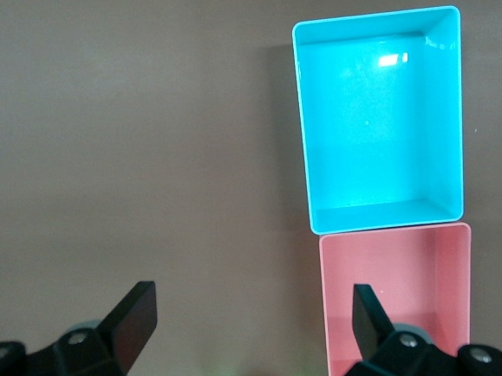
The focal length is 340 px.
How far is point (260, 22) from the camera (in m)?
0.572
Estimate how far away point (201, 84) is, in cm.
58.9
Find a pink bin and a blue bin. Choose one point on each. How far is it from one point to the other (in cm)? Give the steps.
Pink bin: at (414, 267), depth ≈ 63.8 cm
Blue bin: at (380, 100), depth ≈ 59.0 cm
Difference across the image ≈ 31.8 cm
Depth difference = 63.8 − 59.0 = 4.8 cm
Distance = √(difference across the image² + depth difference²) = √(31.8² + 4.8²) = 32.2 cm
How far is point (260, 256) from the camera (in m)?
0.639
